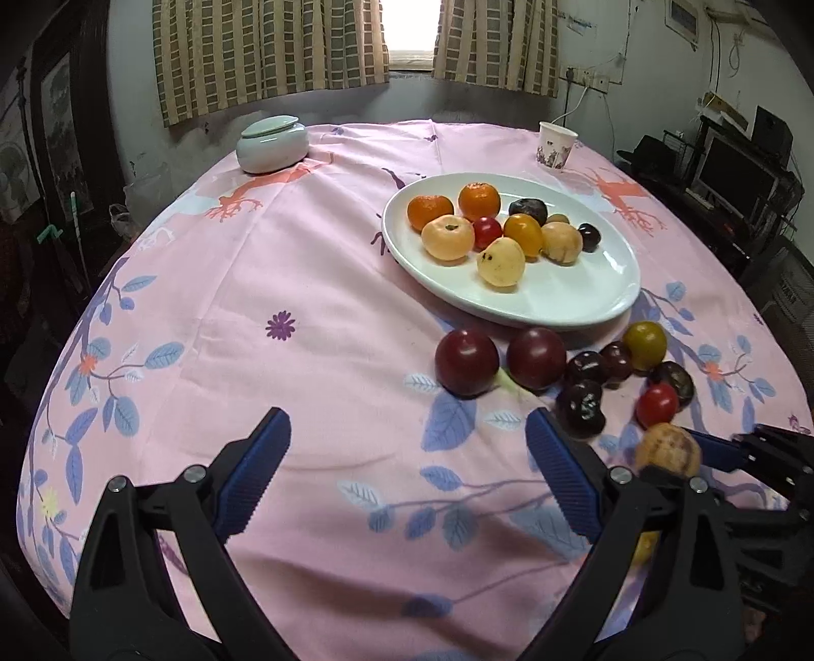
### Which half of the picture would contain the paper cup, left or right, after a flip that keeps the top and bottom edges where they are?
Left

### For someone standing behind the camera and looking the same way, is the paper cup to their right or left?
Right

